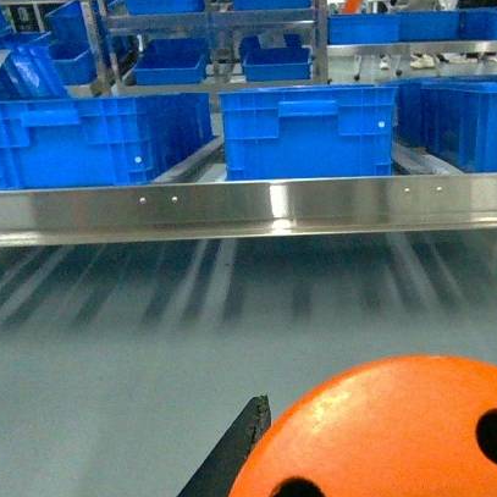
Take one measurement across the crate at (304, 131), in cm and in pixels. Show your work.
True size ~ 29.7 cm
Edge pixels: (225, 134), (391, 129)
Size in pixels = sqrt((391 - 225)**2 + (134 - 129)**2) = 166 px
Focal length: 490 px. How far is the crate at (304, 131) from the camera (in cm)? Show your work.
Distance from the camera = focal length * true size / size in pixels = 490 * 29.7 / 166 = 87.7 cm
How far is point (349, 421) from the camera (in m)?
0.075
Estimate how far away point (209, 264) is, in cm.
141.7
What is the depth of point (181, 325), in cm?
115.3
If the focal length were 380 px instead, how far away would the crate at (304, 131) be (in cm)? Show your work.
Distance from the camera = focal length * true size / size in pixels = 380 * 29.7 / 166 = 68.0 cm
